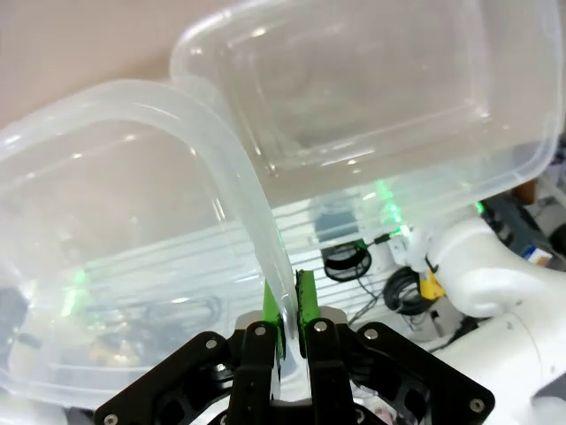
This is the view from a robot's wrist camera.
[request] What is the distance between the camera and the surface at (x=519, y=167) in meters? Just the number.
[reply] 0.266
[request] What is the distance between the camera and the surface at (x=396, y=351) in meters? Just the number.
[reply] 0.091
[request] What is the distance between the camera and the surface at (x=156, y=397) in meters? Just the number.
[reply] 0.079
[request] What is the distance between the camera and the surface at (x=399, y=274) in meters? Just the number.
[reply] 0.669
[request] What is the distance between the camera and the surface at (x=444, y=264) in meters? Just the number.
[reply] 0.398
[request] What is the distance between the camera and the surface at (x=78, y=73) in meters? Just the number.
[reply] 0.258
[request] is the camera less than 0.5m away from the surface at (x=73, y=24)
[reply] Yes
